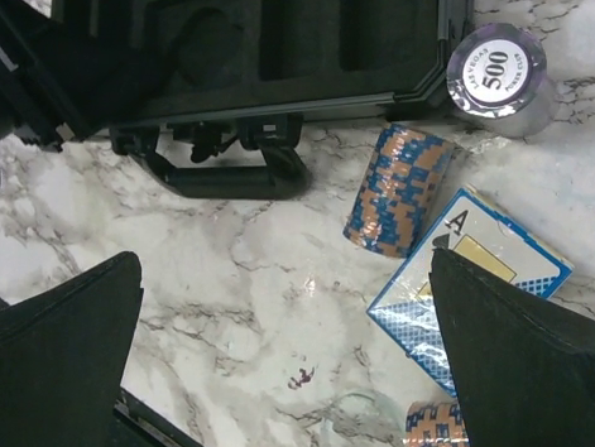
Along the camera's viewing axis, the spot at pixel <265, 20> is 0.27 m out.
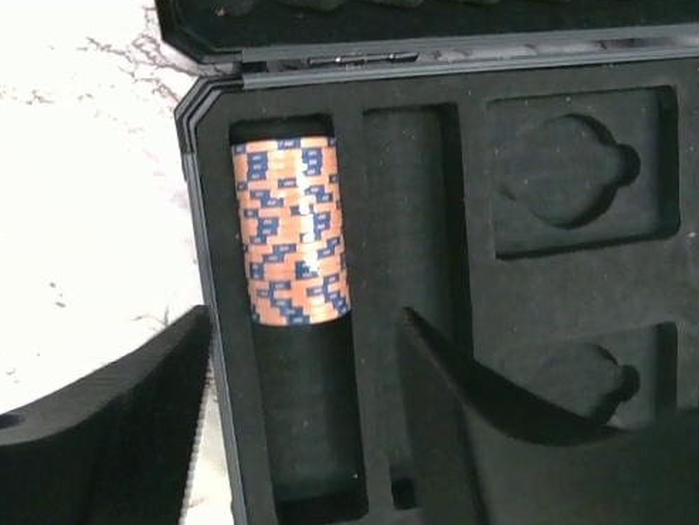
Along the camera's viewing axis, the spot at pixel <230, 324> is 0.22 m out.
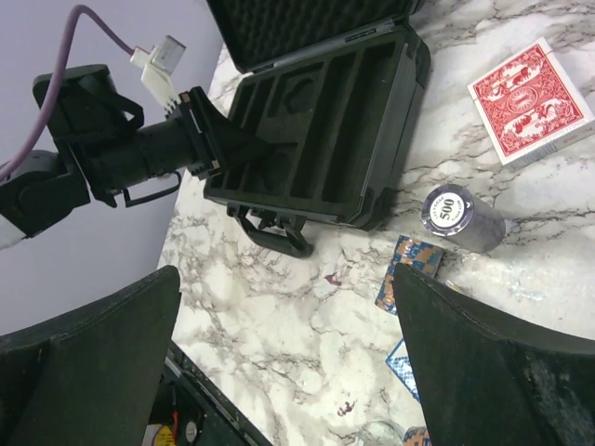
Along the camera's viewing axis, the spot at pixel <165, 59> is 0.40 m out.
